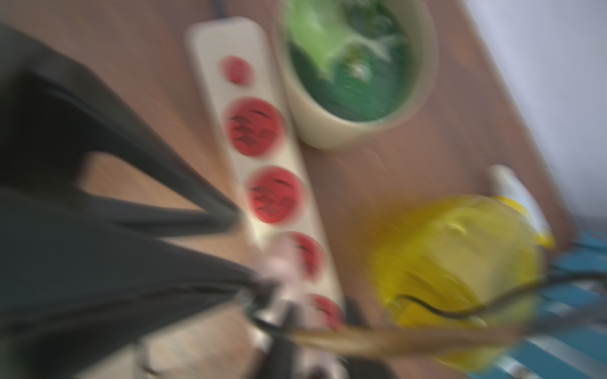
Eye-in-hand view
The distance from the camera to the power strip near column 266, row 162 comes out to 15.0 cm.
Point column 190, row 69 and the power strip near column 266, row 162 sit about 9.8 cm from each other.
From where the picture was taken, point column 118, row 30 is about 16.0 cm away.
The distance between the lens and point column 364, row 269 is 19.6 cm.
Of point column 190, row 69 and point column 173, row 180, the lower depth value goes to point column 173, row 180.
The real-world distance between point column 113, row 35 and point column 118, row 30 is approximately 0.5 cm.
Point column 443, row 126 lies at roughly 21.7 cm from the camera.
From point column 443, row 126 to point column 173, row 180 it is 24.0 cm.
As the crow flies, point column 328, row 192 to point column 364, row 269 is 7.4 cm.
